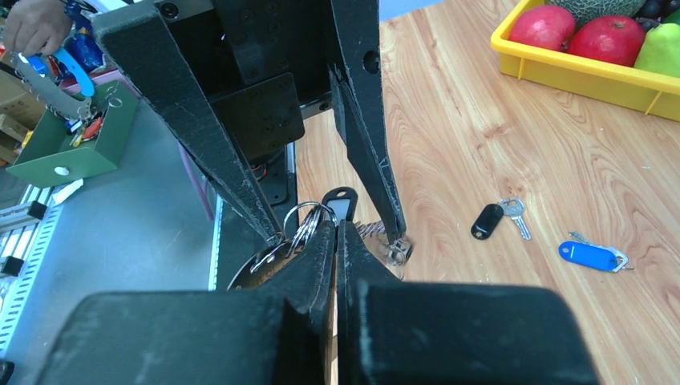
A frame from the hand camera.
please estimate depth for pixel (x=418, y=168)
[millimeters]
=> 462 millimetres
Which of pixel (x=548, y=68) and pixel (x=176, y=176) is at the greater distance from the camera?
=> pixel (x=176, y=176)
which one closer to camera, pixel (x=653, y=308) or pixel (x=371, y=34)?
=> pixel (x=371, y=34)
